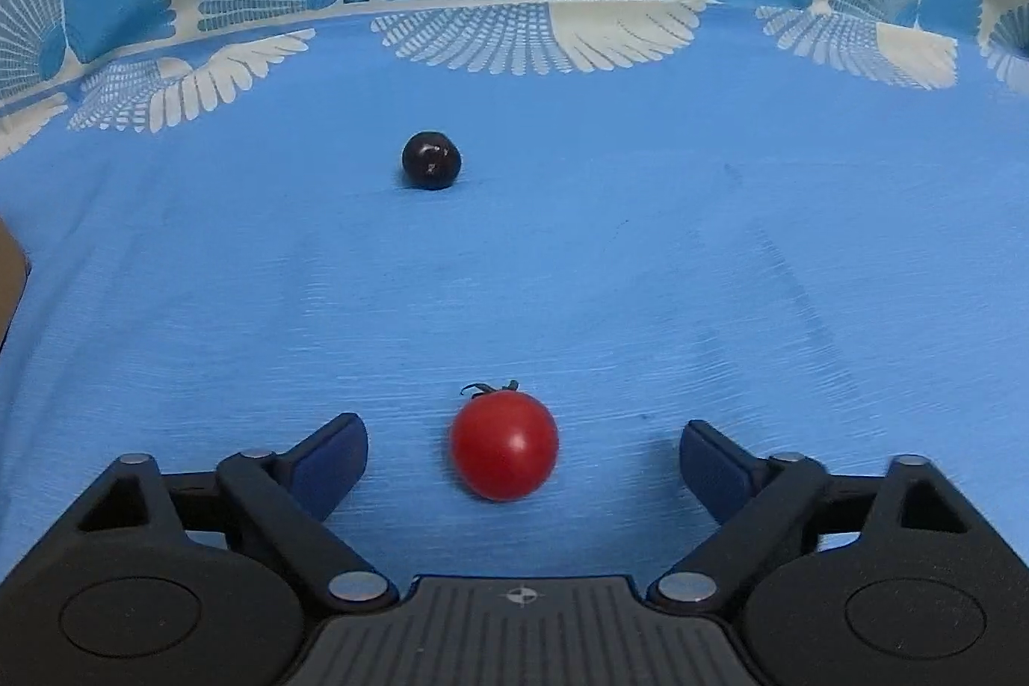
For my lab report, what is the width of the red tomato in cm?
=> 3.0 cm
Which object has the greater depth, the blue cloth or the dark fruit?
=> the dark fruit
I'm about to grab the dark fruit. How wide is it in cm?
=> 2.7 cm
